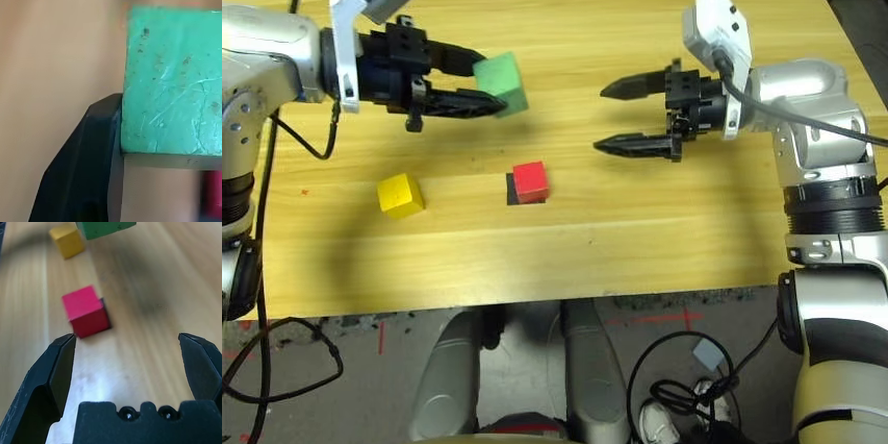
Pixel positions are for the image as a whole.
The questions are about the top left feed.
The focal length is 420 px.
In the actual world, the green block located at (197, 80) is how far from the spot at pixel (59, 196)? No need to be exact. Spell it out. forty-six millimetres
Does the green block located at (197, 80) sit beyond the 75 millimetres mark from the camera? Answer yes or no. yes
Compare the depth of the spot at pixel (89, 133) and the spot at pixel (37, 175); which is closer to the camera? the spot at pixel (89, 133)
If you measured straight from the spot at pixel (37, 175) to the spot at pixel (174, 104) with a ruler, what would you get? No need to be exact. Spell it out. one hundred sixty-three millimetres
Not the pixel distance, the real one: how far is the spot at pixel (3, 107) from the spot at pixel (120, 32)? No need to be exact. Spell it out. ninety millimetres
